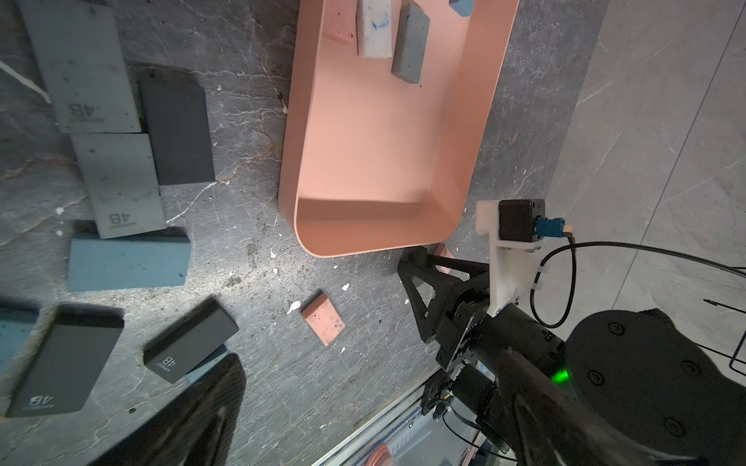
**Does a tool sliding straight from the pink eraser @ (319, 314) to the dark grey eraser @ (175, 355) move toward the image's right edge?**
no

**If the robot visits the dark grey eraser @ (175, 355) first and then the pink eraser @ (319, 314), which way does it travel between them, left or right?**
right

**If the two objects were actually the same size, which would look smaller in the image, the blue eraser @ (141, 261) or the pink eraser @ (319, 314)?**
the pink eraser

